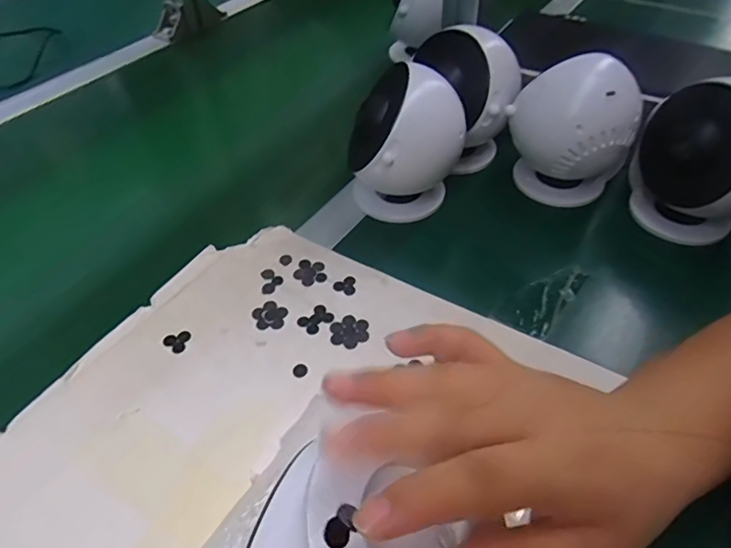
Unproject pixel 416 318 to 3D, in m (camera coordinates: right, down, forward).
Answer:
(0.039, 0.034, 0.410)

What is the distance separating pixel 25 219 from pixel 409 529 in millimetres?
1129

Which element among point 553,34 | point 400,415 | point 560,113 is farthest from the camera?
point 553,34

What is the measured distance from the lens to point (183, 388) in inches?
14.84

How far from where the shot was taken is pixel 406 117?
41.6cm

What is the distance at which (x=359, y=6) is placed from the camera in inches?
60.72

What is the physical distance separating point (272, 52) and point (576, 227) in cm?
128.1

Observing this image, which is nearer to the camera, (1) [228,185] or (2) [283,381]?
(2) [283,381]

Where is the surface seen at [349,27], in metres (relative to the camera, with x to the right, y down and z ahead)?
(-0.045, -0.729, 1.609)

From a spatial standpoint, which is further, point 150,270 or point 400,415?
point 150,270

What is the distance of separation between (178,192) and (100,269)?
0.22 metres

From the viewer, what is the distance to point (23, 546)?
1.007ft

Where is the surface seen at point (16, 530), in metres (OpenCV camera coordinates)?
(-0.196, 0.144, 0.313)

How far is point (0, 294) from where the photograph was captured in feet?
3.46

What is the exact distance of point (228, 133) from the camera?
1.01 metres

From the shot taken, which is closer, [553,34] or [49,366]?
[553,34]

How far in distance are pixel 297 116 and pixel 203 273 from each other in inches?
54.42

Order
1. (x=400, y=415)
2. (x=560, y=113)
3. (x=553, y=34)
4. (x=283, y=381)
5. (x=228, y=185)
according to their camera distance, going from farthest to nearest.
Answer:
(x=228, y=185), (x=553, y=34), (x=560, y=113), (x=283, y=381), (x=400, y=415)

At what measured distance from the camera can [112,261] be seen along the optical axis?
3.624 feet

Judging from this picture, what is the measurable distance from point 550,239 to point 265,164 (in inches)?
24.60

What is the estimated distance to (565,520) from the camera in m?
0.18

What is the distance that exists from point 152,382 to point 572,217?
0.43m

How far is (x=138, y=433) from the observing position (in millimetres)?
354
